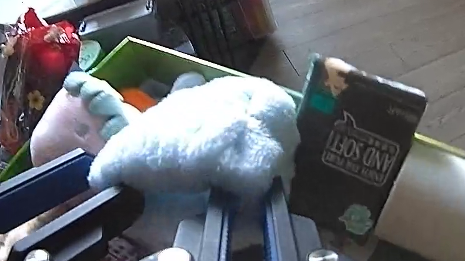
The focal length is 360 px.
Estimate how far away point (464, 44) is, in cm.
94.5
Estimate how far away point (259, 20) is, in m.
1.001
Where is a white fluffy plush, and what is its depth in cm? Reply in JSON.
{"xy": [228, 134], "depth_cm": 10.7}
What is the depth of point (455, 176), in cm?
11.0
